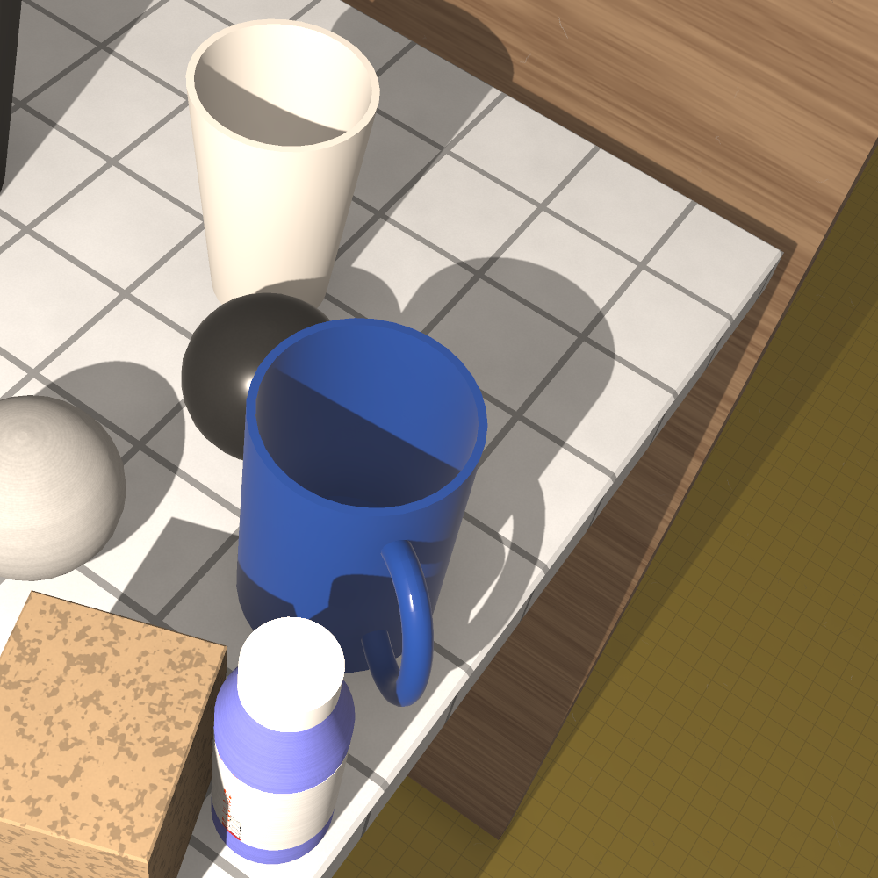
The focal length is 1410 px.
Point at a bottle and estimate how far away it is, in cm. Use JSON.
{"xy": [281, 742], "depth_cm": 40.6}
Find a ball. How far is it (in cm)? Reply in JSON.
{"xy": [54, 487], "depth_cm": 48.0}
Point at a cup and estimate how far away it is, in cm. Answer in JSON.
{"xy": [274, 188], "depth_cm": 52.9}
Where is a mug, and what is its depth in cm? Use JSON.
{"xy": [360, 449], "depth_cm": 53.4}
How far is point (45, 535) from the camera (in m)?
0.482
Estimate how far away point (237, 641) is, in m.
0.524
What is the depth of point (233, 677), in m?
0.421
